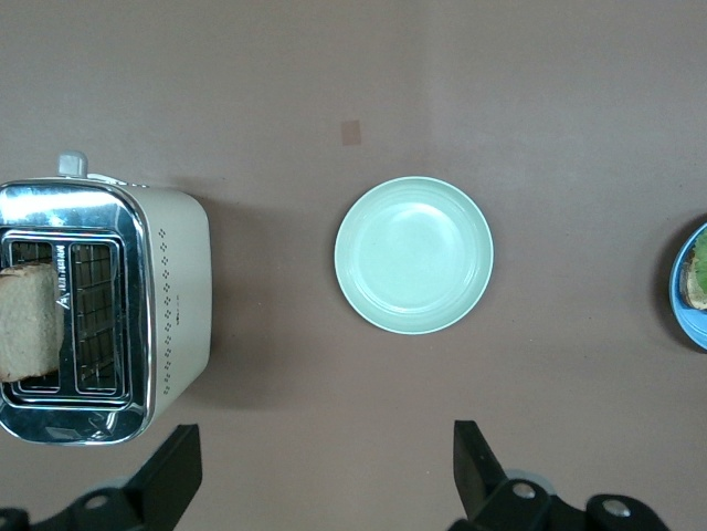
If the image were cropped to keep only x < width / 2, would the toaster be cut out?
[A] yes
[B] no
B
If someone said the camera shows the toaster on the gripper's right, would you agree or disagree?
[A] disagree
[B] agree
A
